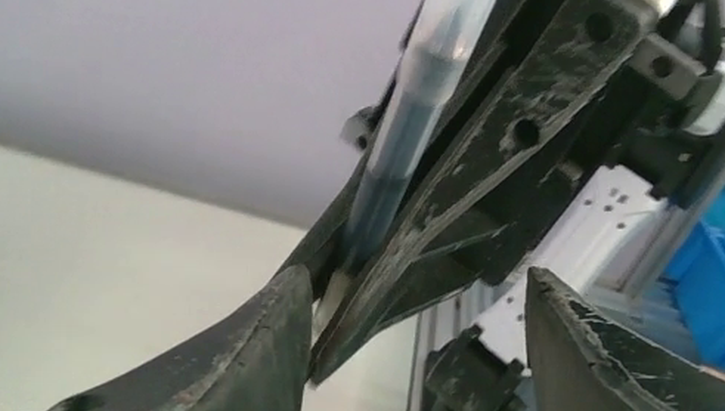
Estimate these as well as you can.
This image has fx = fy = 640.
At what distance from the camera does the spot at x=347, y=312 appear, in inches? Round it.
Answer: 6 in
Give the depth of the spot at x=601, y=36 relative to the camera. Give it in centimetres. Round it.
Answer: 16 cm
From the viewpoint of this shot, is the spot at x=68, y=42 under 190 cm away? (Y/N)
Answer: Y
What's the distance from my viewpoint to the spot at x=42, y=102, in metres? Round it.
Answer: 0.85 m
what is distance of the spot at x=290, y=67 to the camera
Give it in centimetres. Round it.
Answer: 77 cm
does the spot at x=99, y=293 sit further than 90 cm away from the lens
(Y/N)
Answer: N
